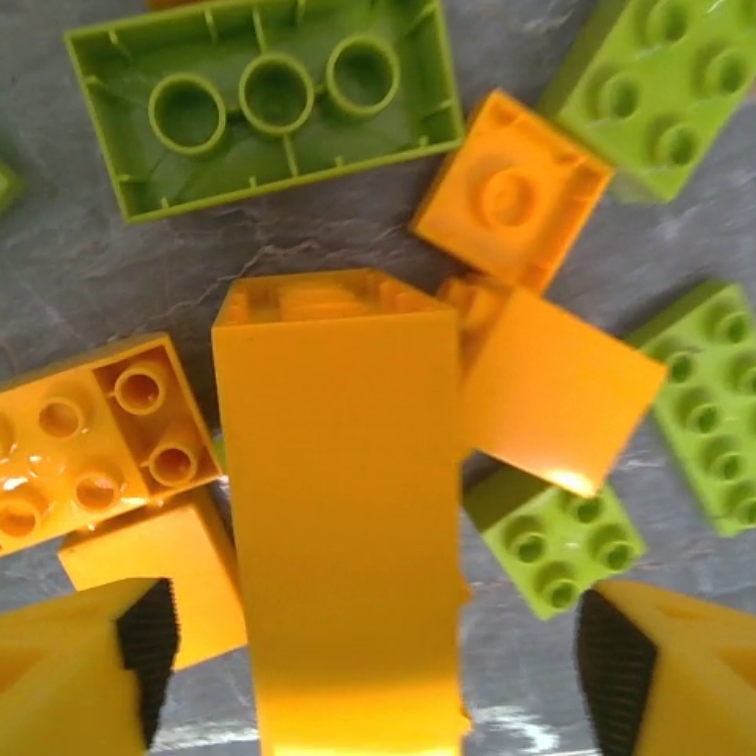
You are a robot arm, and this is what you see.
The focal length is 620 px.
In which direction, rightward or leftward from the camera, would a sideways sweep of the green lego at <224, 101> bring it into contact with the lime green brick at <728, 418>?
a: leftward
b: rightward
b: rightward
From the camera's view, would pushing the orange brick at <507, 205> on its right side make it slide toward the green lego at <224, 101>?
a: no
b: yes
b: yes
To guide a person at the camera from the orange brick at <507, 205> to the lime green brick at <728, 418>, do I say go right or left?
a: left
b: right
b: right
